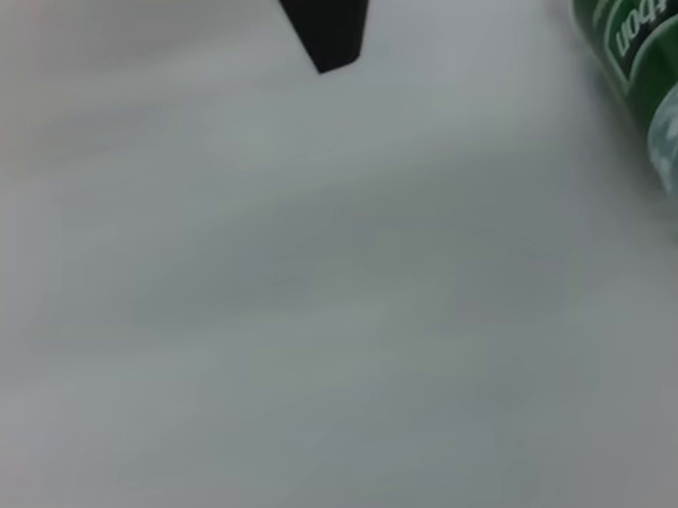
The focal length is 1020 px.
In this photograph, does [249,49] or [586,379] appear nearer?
[586,379]

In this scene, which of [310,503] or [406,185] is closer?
[310,503]

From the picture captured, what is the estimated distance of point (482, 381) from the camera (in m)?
0.26

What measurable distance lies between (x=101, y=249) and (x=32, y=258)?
0.065 ft

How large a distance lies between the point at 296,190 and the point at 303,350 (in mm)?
54

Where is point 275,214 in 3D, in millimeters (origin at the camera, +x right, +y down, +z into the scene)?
(-18, -11, 294)

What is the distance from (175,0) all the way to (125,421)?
0.16 meters

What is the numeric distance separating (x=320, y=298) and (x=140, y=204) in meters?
0.07

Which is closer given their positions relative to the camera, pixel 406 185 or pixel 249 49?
pixel 406 185

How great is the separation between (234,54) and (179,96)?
0.02 meters

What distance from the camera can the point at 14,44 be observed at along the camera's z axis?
34.6cm

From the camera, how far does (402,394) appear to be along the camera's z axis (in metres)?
0.26

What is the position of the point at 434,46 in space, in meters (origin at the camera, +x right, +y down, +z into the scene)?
(0.030, -0.066, 0.326)

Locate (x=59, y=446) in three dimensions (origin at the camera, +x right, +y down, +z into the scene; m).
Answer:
(-0.070, 0.049, 0.258)

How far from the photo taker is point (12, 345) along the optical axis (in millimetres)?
278

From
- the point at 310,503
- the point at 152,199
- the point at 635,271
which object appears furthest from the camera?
the point at 152,199

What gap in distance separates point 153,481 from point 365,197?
100 mm

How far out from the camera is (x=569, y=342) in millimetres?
260

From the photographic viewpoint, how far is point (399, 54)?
32.5 centimetres

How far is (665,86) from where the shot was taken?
0.24 metres

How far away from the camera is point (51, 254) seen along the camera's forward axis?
0.29m

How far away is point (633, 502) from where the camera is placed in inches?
9.21

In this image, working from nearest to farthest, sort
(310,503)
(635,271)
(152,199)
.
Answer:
(310,503) → (635,271) → (152,199)
